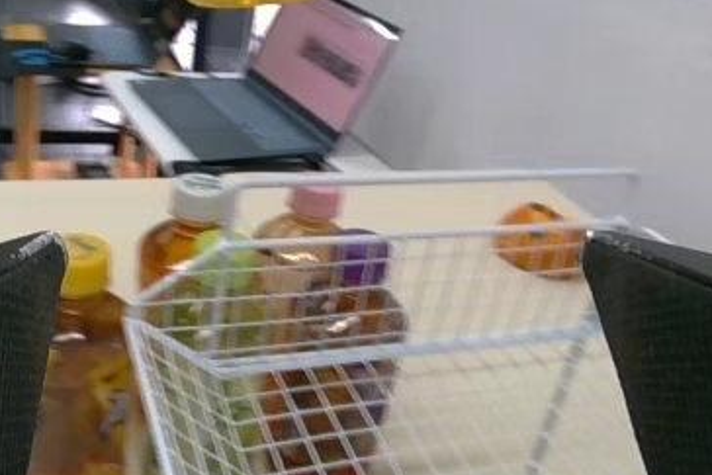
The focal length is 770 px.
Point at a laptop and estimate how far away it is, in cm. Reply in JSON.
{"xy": [302, 108], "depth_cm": 124.4}
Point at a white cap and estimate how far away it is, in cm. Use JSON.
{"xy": [198, 200], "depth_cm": 40.7}
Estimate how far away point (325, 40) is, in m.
1.237
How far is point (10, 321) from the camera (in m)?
0.081
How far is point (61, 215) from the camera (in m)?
0.671
